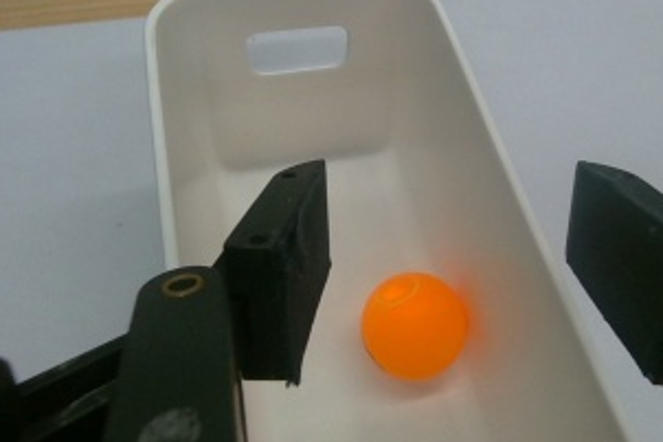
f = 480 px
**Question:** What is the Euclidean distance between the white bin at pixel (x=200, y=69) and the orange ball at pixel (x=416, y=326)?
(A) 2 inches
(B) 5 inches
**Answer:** (B)

